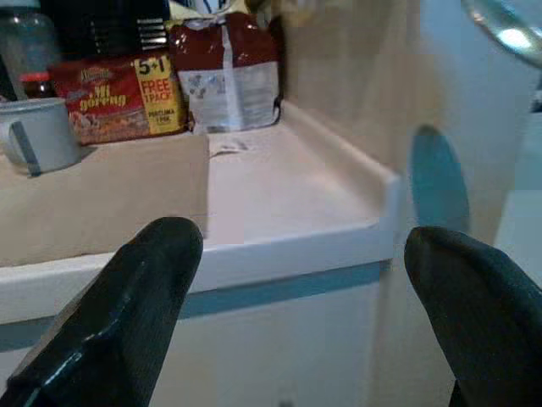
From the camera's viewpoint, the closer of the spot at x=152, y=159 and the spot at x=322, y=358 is the spot at x=322, y=358.
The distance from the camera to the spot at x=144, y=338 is 68 mm.
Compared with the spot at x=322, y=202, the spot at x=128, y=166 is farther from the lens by 129 mm.
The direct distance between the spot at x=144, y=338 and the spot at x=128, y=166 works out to 407 mm.
